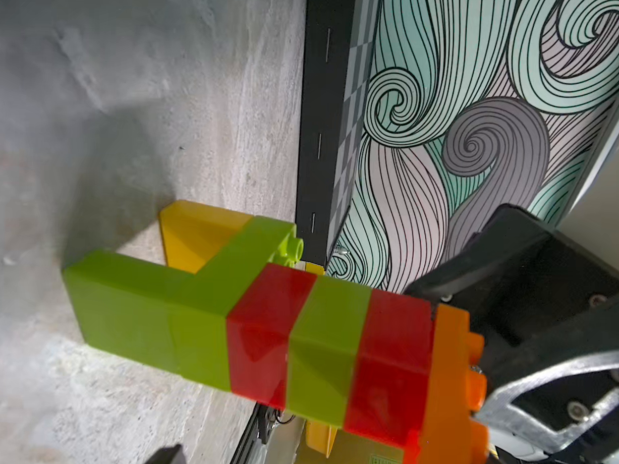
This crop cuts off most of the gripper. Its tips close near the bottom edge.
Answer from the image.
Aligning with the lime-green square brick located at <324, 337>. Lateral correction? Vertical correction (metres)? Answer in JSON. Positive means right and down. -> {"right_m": 0.001, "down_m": -0.031}
